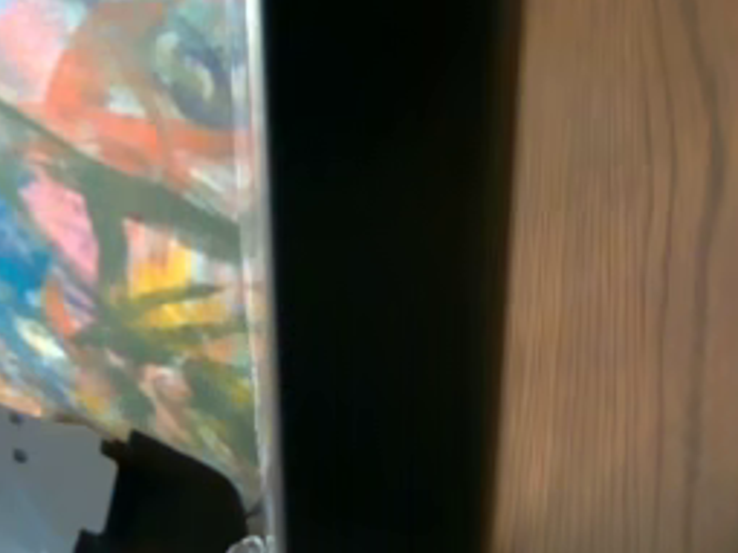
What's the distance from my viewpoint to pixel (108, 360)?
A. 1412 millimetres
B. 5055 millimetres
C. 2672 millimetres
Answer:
A
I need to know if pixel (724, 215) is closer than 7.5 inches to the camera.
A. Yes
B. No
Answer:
B
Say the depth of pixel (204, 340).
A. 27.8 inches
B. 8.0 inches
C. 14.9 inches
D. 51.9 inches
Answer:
D
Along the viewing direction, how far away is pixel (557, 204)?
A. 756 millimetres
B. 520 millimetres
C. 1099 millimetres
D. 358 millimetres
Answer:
B
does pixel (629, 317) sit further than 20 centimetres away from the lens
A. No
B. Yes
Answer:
B
